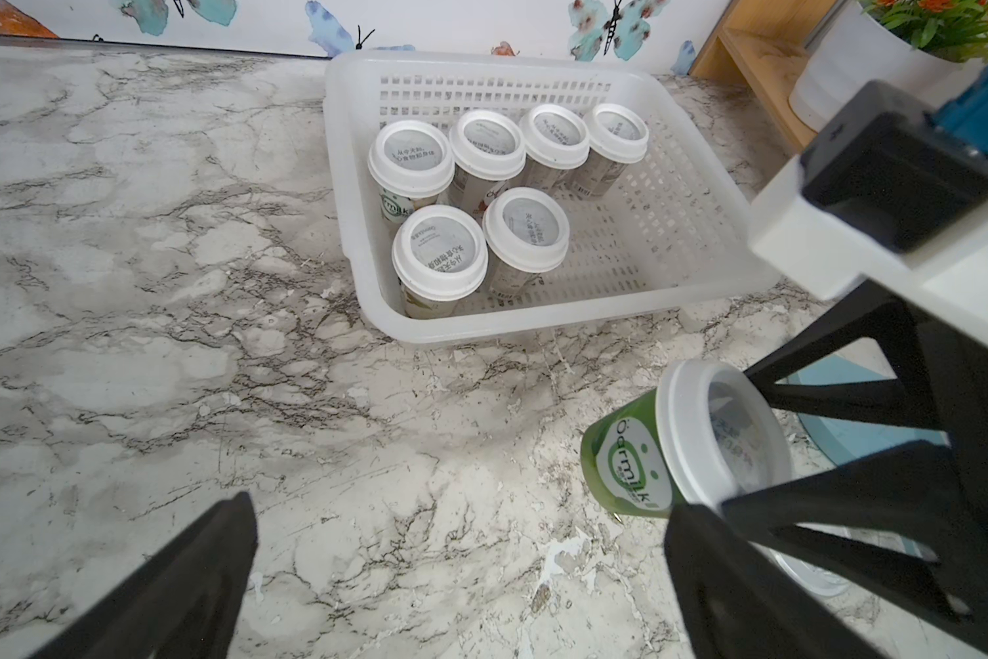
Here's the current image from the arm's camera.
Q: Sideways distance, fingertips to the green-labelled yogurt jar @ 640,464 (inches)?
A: 3 inches to the right
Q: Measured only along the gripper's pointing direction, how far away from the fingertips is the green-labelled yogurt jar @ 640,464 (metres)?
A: Approximately 0.07 metres
